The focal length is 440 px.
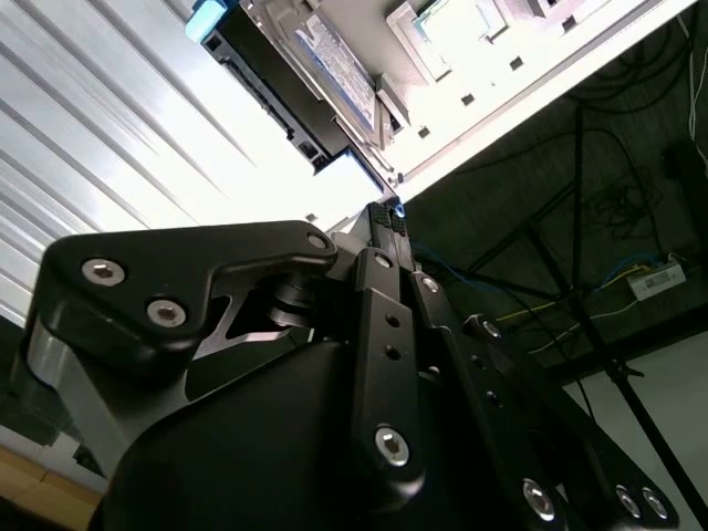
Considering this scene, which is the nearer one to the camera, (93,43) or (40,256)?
(93,43)

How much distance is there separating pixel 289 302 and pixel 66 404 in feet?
0.168

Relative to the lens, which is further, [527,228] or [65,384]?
[527,228]

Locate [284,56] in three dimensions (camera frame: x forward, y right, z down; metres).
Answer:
(0.169, -0.026, -0.080)

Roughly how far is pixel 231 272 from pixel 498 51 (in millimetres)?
283

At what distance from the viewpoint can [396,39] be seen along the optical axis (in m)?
0.295

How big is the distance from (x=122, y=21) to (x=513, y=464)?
14.11 inches

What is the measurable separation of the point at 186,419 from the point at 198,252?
3.7 cm

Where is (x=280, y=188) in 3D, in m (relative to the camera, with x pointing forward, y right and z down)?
(0.371, -0.061, -0.063)

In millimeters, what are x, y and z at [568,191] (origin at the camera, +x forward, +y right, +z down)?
(1245, 617, -204)

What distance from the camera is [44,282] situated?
0.225 ft

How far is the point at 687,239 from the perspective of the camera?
133.7 centimetres

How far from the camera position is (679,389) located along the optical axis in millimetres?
1411

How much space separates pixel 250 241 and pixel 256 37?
10.4 centimetres

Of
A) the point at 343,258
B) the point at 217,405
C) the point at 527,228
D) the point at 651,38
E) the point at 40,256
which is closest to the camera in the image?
the point at 217,405

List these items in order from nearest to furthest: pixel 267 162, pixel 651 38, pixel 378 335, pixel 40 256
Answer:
pixel 378 335 < pixel 267 162 < pixel 40 256 < pixel 651 38

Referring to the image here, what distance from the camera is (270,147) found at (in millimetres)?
351

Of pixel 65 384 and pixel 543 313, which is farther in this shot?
pixel 543 313

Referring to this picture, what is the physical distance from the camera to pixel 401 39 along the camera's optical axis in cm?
28.8

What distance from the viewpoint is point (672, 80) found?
109.1cm

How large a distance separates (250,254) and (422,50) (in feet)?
0.820

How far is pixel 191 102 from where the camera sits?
1.088ft

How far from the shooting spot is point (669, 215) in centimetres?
129.3
